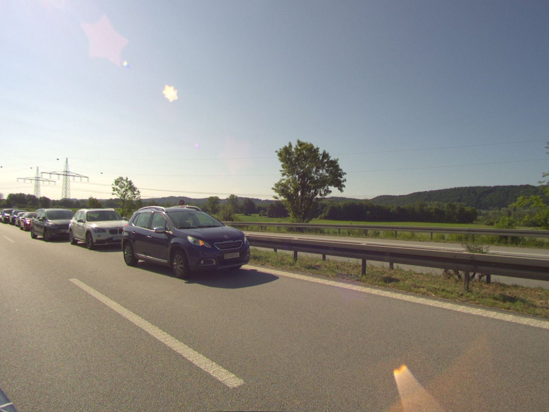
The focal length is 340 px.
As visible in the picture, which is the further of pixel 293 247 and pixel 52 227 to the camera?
pixel 52 227

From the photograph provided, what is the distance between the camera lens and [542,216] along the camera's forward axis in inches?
784

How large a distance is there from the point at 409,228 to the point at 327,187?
1448 cm

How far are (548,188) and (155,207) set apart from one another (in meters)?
20.3

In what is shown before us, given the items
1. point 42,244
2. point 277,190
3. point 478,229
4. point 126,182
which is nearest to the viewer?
point 42,244

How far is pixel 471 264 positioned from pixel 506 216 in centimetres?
1715

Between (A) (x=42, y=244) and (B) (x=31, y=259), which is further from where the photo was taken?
(A) (x=42, y=244)

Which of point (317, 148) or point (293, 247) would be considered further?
point (317, 148)

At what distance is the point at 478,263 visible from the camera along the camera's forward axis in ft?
18.7

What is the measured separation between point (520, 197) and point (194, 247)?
67.3ft

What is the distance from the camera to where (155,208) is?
866 cm

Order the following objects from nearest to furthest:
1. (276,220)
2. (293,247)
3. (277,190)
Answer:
(293,247) → (277,190) → (276,220)

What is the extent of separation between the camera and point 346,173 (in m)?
31.2

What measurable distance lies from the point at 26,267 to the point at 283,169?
25993mm

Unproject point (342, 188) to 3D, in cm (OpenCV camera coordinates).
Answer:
(596, -152, 3084)

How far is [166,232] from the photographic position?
295 inches

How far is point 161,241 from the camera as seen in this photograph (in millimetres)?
7693

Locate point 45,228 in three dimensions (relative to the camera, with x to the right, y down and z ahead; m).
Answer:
(-11.62, 1.10, 16.55)

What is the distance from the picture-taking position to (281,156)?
1329 inches

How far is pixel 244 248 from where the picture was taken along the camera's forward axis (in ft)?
24.3

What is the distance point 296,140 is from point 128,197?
48.0m

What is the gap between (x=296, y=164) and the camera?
35753mm

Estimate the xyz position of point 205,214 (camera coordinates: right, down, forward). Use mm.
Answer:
(-1813, 199, 8844)
